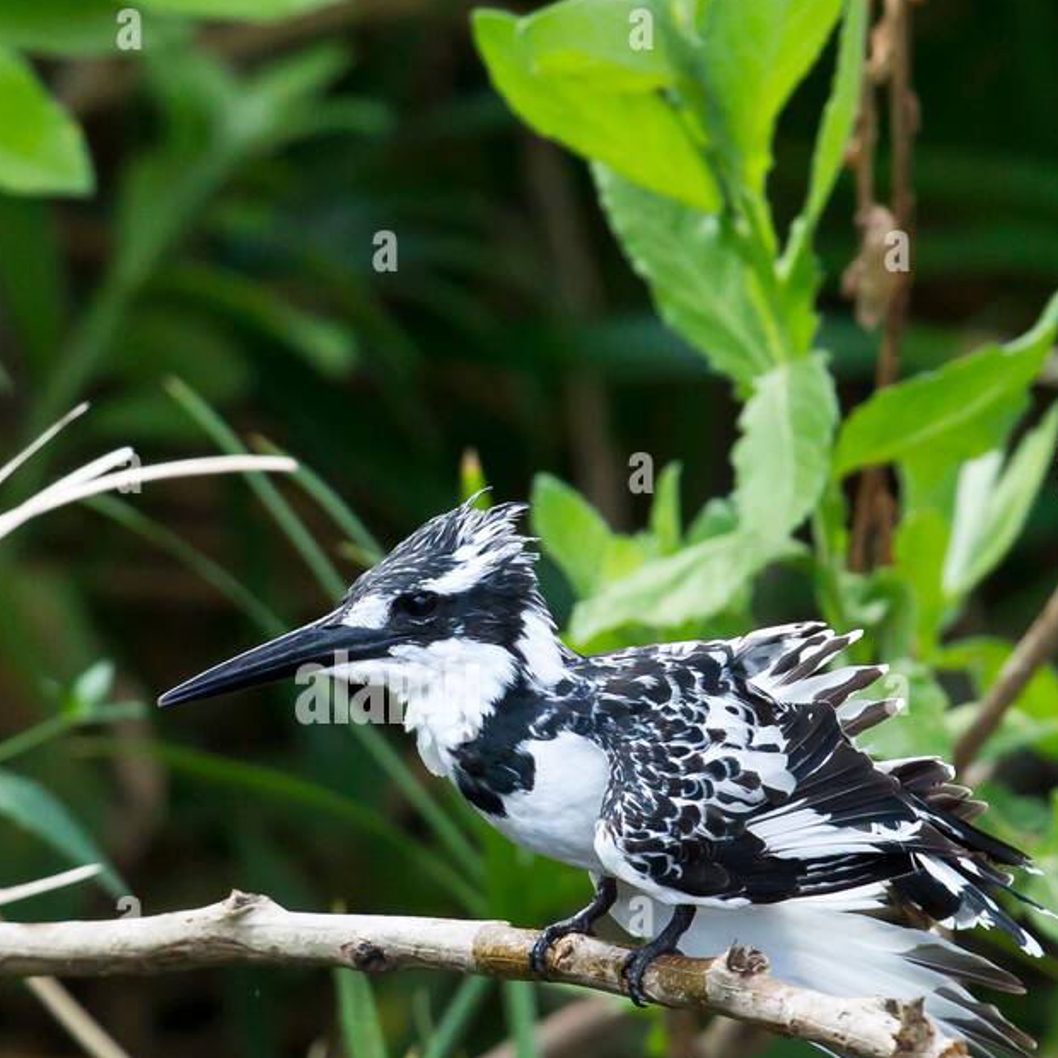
> Estimate the camera's range to the pied kingfisher. Give it in cm. Just the number.
83.8
> Find the distance between the bare wooden branch at [261, 947] and the camera. Give it in cm. Just the number.
84.3
> In this image, which is closer: the spot at pixel [678, 275] or the spot at pixel [877, 837]?
spot at pixel [877, 837]
